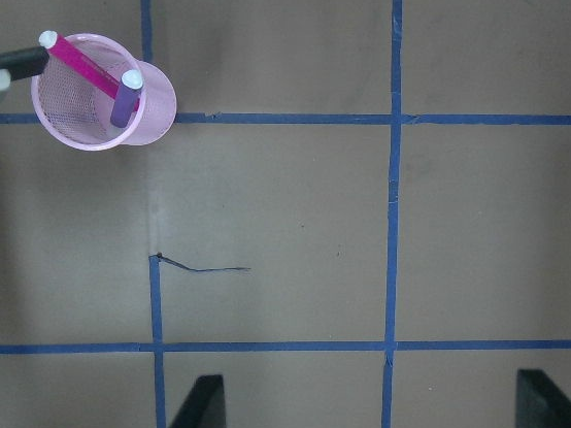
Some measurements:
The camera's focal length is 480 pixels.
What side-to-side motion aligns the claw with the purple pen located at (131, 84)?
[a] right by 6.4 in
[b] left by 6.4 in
b

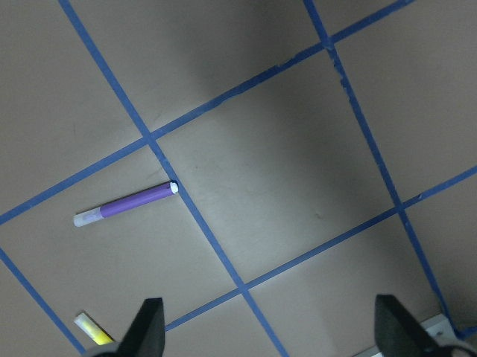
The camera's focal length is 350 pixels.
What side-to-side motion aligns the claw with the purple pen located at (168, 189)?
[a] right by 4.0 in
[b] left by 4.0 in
b

